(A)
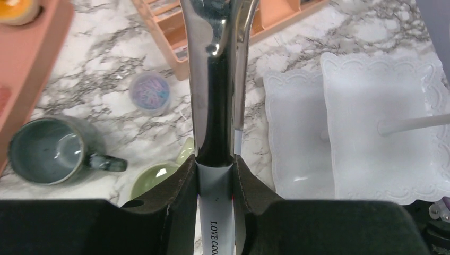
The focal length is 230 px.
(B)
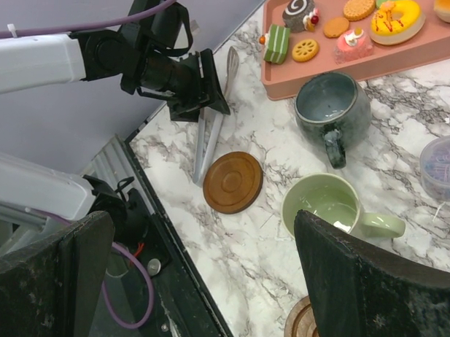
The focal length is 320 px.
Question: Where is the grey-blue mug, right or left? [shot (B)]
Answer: right

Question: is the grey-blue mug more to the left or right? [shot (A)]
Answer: left

